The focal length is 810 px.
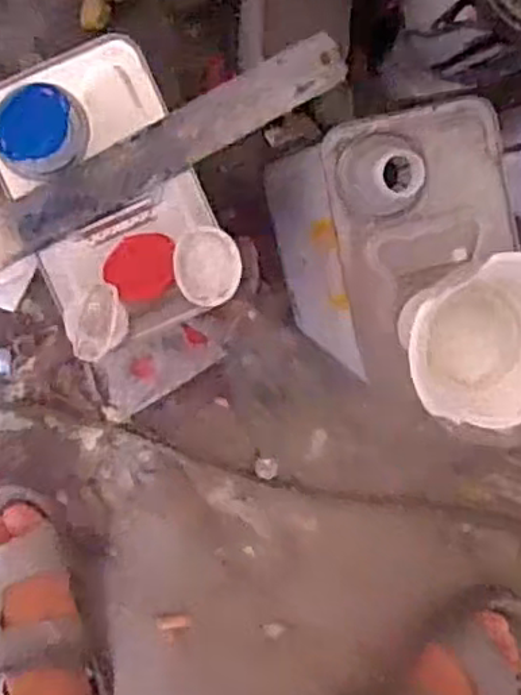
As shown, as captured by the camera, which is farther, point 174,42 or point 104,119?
point 174,42

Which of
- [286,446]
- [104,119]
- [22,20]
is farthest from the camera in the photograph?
[286,446]

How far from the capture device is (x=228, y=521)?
80.4cm

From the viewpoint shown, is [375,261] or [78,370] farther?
[78,370]

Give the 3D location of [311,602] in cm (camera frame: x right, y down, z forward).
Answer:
(4.8, 25.3, 82.6)

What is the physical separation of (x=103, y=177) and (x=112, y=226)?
0.029 metres

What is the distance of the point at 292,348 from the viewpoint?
77.3 cm

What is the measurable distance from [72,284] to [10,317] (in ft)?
0.904

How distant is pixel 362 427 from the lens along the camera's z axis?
793mm

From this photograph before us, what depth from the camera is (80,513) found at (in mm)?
760

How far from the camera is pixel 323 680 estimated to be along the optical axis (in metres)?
0.843

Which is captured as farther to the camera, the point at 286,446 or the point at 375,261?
the point at 286,446

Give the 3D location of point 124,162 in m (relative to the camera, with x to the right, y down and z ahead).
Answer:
(-0.079, -0.108, 0.460)

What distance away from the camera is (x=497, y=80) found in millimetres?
571

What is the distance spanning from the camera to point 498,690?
806mm

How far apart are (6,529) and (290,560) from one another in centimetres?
28.1

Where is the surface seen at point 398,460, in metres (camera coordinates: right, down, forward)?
(0.131, 0.108, 0.799)

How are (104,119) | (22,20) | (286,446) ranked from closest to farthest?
(104,119) → (22,20) → (286,446)

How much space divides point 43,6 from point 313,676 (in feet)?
2.278

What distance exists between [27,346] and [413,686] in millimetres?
501

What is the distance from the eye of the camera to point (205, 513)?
79.8 cm

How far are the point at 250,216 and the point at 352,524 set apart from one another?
1.041 ft

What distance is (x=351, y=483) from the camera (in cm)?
80.5
